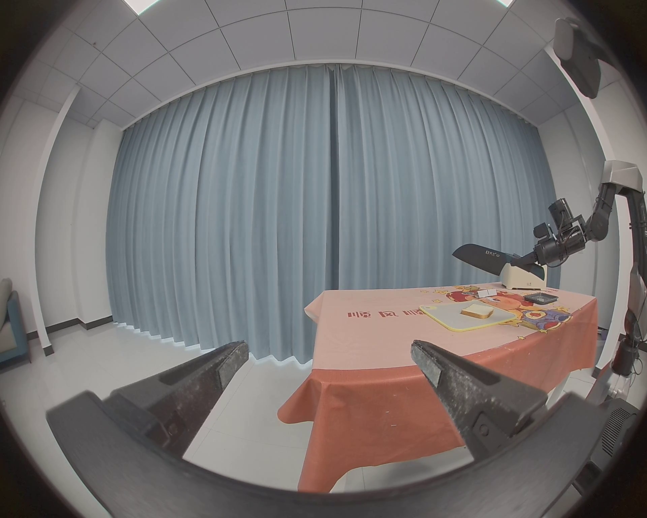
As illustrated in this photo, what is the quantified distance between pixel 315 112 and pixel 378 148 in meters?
0.631

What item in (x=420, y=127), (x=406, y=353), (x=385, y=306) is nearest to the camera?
(x=406, y=353)

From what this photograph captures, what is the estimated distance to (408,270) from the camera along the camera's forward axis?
1.298 meters

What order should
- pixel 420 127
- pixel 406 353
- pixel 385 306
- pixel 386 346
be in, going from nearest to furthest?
pixel 406 353
pixel 386 346
pixel 385 306
pixel 420 127

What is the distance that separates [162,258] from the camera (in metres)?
1.319

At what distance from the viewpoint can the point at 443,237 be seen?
49.92 inches

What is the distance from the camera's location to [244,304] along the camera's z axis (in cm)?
135.0

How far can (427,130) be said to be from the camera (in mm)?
1216

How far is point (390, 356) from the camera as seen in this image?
26.8 cm

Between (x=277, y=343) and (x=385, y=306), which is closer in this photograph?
(x=385, y=306)

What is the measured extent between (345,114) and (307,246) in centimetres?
116.7

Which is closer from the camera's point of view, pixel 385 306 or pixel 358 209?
pixel 385 306

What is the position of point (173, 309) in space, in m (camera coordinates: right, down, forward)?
(-1.450, 0.507, 1.338)

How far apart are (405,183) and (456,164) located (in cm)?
58.3

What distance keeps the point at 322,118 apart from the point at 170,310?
7.372 feet

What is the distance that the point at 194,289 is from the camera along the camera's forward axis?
4.308ft

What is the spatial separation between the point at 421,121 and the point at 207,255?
2.236 m

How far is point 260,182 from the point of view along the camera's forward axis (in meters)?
1.284

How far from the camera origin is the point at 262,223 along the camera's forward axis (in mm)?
1324

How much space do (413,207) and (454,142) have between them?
85.1cm

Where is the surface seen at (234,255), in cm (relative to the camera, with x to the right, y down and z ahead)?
(-71.1, -1.8, 132.4)

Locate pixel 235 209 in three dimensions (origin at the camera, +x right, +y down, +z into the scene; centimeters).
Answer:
(-71.3, -39.3, 131.6)

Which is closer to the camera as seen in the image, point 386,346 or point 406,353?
point 406,353
